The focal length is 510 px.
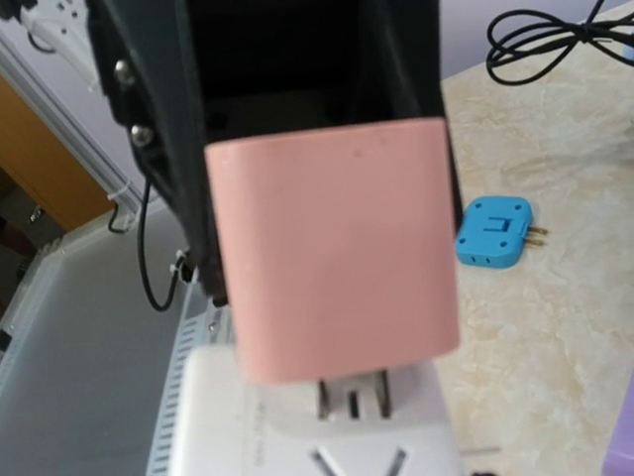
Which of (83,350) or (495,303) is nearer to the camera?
(495,303)

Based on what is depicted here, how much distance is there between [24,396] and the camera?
60.2 cm

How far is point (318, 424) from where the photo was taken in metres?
0.094

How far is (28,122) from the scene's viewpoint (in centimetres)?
146.2

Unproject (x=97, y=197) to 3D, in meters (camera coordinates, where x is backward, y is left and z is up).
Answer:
(-1.649, 0.734, 0.139)

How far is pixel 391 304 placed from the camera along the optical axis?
84mm

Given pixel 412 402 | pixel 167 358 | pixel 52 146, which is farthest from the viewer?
pixel 52 146

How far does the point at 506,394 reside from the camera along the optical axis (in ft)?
1.027

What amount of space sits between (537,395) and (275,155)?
29.3cm

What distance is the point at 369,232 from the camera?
8.1 centimetres

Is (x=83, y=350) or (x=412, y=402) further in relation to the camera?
(x=83, y=350)

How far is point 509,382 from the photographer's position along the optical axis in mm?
318

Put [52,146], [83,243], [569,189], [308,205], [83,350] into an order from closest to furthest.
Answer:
1. [308,205]
2. [569,189]
3. [83,350]
4. [83,243]
5. [52,146]

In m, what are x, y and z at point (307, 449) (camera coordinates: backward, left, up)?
(-0.089, 0.001, -0.039)

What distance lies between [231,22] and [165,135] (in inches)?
1.92

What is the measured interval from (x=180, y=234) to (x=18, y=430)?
332 millimetres

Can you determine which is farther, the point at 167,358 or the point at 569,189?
the point at 167,358

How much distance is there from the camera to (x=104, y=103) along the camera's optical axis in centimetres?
70.4

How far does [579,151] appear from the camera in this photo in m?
0.425

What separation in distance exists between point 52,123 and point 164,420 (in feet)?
1.646

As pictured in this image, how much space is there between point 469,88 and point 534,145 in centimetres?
15.5

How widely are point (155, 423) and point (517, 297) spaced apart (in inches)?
13.50

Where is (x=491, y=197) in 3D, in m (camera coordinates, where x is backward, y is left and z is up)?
(-0.419, -0.154, 0.035)
